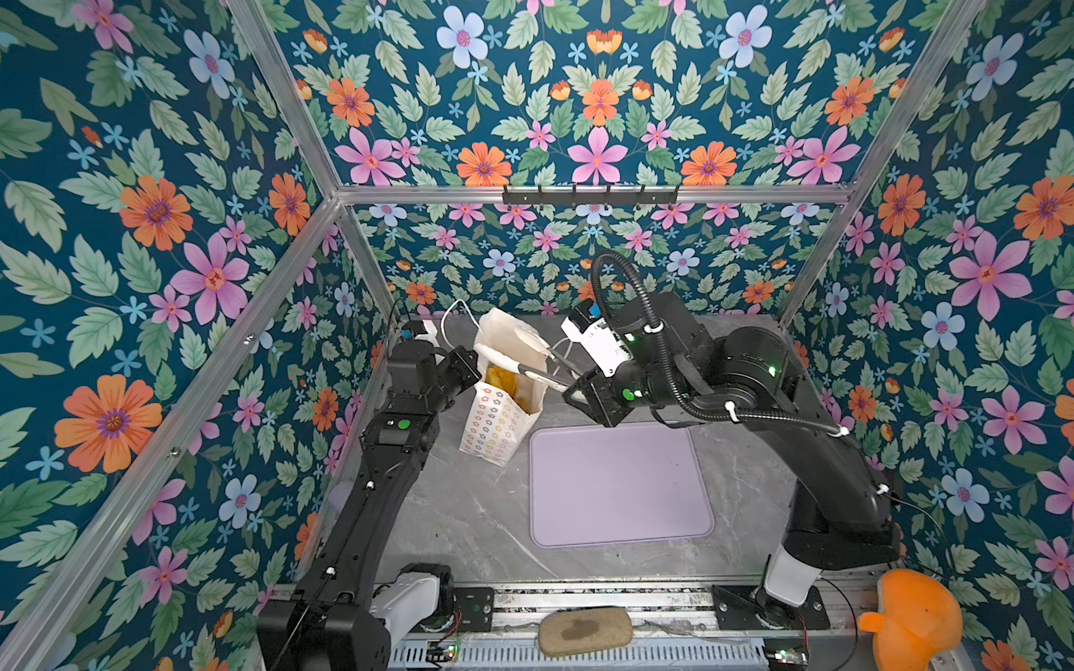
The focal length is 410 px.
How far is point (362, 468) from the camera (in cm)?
50.0
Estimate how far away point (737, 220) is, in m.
1.022
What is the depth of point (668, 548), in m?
0.834
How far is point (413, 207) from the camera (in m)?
0.990
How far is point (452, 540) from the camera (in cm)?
84.6
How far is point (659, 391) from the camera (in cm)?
43.6
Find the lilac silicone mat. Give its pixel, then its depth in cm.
(615, 482), 90.8 cm
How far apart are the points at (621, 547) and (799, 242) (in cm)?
87.9
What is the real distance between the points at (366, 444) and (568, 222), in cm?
72.1
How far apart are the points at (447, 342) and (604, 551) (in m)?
0.517
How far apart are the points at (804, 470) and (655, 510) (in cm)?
50.2
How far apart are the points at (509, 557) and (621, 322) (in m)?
0.635
